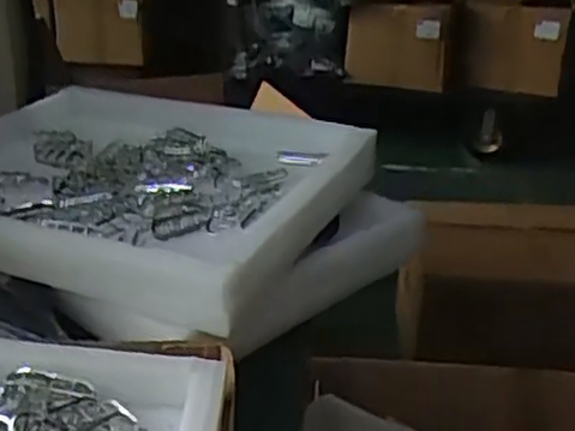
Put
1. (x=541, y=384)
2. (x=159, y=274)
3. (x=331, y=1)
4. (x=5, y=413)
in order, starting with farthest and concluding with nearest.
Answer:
1. (x=331, y=1)
2. (x=541, y=384)
3. (x=159, y=274)
4. (x=5, y=413)

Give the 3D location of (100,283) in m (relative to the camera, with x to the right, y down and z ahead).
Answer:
(-0.130, 0.048, 0.547)

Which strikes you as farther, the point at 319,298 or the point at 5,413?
the point at 319,298

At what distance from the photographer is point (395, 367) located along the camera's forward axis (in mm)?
1140

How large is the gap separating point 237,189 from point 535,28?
1.917 metres

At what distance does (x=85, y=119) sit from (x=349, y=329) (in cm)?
79.8

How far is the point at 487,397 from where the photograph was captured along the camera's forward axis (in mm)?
1153

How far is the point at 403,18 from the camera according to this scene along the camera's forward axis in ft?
7.514

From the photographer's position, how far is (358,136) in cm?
70.0

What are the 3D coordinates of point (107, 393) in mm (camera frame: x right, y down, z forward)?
(-104, 103, 455)

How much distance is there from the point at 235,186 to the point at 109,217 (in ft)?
0.350

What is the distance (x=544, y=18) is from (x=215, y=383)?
2093mm

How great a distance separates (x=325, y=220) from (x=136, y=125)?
236 millimetres

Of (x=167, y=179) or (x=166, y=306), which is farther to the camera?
(x=167, y=179)

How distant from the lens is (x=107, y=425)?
43.2 centimetres

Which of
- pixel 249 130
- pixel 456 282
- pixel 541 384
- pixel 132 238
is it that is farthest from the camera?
pixel 456 282

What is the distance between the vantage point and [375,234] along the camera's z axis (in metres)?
0.655

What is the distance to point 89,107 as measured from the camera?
2.611 ft

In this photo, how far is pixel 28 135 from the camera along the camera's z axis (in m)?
0.753

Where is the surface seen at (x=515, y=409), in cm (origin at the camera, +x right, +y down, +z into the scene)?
(32.6, 27.9, 115.9)

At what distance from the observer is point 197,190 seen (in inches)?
24.87

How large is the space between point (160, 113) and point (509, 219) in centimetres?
113.2
